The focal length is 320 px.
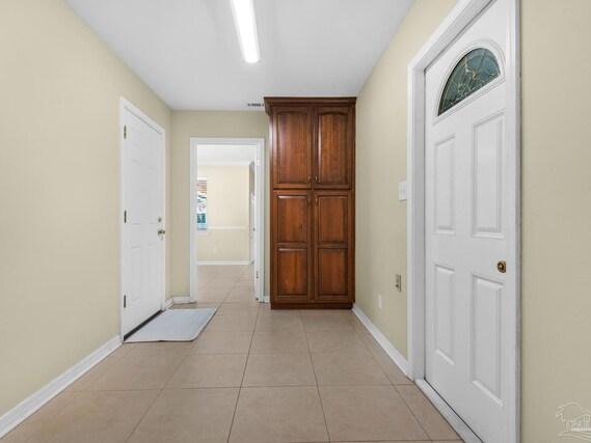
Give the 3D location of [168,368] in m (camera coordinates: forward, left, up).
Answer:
(2.28, 0.91, -1.06)

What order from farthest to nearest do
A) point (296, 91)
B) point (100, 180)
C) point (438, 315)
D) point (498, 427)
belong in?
point (296, 91), point (100, 180), point (438, 315), point (498, 427)

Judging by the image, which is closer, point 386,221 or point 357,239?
point 386,221

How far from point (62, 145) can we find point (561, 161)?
2611 millimetres

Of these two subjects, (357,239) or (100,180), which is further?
(357,239)

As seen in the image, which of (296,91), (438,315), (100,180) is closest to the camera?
(438,315)

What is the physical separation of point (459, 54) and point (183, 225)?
3513 mm

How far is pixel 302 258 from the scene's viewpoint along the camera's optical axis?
379 cm

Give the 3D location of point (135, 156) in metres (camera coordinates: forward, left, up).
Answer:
(3.12, 1.57, 0.64)

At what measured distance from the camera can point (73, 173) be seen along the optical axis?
85.6 inches

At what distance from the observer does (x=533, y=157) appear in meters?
1.18

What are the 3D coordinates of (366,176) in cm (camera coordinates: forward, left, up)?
(332, -73, 46)

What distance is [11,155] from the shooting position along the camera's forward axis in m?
1.66

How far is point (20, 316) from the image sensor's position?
5.60 ft

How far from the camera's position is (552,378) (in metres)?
1.10

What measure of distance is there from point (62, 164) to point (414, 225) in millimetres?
2352

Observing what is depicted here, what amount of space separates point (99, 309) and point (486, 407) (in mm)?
2609

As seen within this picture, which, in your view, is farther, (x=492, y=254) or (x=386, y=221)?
(x=386, y=221)

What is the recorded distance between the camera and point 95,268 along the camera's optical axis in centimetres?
243

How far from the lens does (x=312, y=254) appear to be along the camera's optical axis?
3.78 m

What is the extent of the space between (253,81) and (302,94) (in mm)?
632

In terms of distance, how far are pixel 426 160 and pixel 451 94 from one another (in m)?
0.41

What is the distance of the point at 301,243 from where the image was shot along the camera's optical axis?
379 cm
